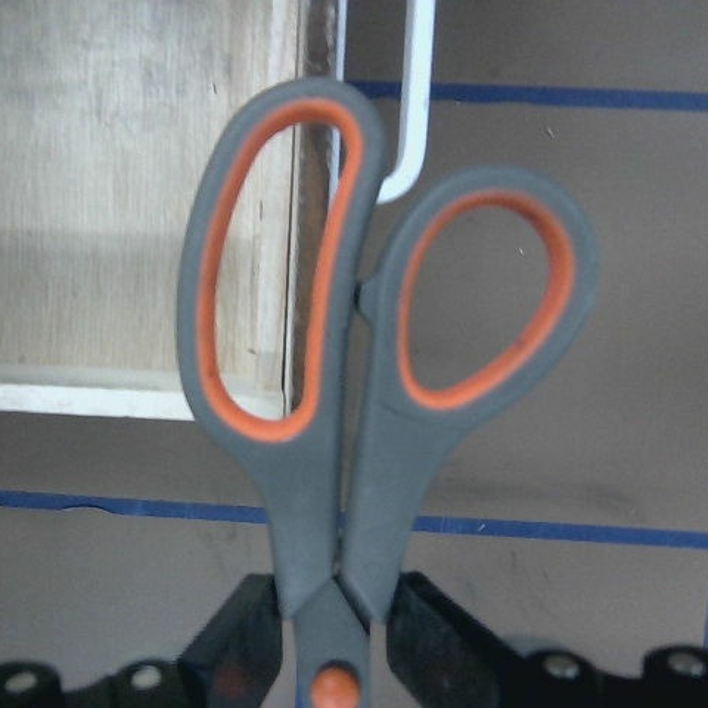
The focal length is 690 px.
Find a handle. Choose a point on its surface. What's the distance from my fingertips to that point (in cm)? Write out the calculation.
Where the fingertips would meet: pixel (331, 603), depth ≈ 16.0 cm
Handle: pixel (288, 453), depth ≈ 14.3 cm
Forward = object depth − fingertip depth = 14.3 − 16.0 = -1.7 cm
Right of the fingertips ≈ -1.0 cm
Down from the fingertips ≈ -3.8 cm
Straight-line distance = √(forward² + right² + down²) = √((-1.7)² + (-1.0)² + (-3.8)²) = 4.3 cm
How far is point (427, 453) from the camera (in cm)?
14.0
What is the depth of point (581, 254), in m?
0.140
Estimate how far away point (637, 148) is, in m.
0.372
